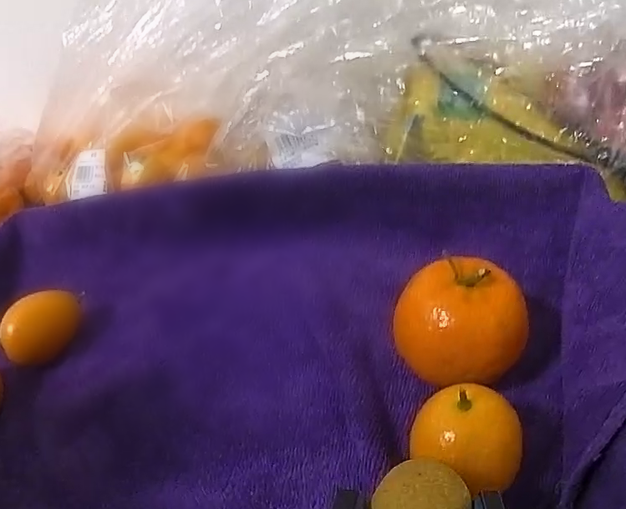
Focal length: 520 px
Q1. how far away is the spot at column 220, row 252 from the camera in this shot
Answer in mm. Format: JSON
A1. {"result_mm": 252}

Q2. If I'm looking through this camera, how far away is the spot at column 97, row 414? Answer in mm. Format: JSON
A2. {"result_mm": 185}

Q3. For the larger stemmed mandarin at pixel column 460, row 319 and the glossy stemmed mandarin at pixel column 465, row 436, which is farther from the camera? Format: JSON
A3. {"result": "larger stemmed mandarin"}

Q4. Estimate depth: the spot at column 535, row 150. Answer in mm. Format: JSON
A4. {"result_mm": 227}

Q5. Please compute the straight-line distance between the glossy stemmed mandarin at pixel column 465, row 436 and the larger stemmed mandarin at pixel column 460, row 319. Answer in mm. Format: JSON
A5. {"result_mm": 39}

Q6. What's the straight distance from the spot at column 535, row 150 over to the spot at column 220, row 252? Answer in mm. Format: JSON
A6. {"result_mm": 159}

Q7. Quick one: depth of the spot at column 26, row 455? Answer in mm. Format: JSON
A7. {"result_mm": 176}

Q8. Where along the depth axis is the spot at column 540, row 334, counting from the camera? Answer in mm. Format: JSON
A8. {"result_mm": 169}

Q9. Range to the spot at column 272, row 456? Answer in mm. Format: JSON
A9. {"result_mm": 155}

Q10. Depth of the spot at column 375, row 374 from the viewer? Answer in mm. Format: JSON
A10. {"result_mm": 171}

